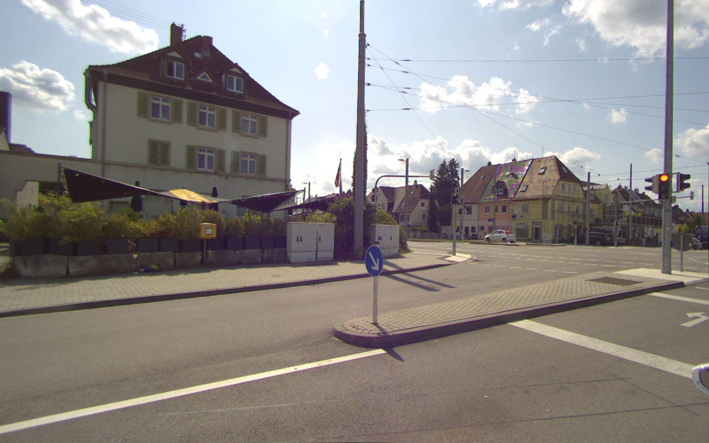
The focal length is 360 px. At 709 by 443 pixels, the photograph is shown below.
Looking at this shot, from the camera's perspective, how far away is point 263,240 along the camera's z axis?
13633 millimetres

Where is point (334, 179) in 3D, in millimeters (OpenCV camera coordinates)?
(-1540, -2957, 24966)

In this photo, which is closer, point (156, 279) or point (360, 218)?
point (156, 279)

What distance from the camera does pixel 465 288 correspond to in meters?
8.26

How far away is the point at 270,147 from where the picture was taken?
29230 mm

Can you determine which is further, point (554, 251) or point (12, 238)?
point (554, 251)

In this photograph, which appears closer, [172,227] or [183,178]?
[172,227]

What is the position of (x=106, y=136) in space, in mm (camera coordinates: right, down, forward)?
(-16046, -5370, 23263)

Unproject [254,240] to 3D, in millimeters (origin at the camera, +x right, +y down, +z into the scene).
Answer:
(-3779, 567, 13351)

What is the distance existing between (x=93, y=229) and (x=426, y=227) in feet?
201

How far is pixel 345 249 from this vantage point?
1624 cm

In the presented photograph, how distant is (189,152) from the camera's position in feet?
85.0

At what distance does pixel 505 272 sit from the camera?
36.9ft

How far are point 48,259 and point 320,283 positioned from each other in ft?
23.9

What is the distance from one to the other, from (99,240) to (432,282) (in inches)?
415

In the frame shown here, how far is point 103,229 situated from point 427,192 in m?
72.3

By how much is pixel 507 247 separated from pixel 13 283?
22708 mm

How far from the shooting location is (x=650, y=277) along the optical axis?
9.43m

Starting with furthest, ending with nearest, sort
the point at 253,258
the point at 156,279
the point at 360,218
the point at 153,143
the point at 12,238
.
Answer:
the point at 153,143 → the point at 360,218 → the point at 253,258 → the point at 12,238 → the point at 156,279

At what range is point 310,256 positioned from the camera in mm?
14335

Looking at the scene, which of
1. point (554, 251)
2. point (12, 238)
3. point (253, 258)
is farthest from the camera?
point (554, 251)

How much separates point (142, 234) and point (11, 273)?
3128 mm

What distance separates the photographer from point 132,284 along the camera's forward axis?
8.55 metres
